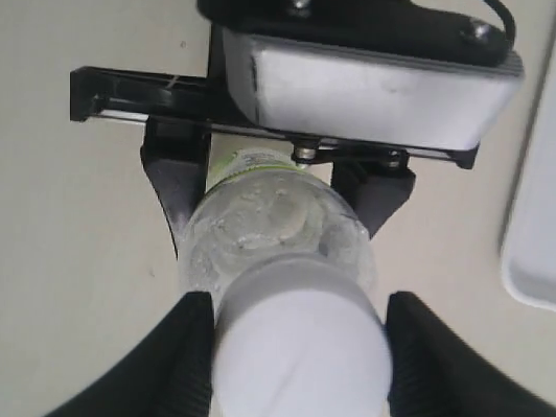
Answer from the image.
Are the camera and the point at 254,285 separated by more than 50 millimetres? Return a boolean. True
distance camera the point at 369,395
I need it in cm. 7.7 centimetres.
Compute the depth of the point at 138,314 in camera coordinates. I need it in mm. 331 millimetres.
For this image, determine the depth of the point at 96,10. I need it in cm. 30.8 centimetres.
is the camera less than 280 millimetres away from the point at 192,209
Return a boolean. True
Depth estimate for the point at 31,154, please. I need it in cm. 30.8 centimetres.
